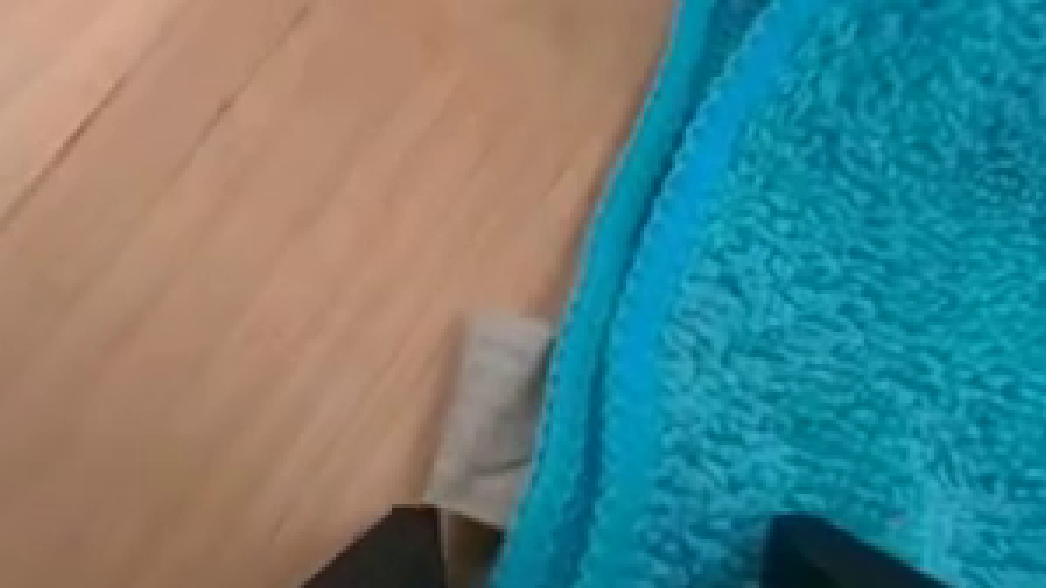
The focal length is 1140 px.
the small white tag at (x=495, y=421) distance to camera - 10.5 cm
the small white tag at (x=495, y=421) long side - 1.9 cm
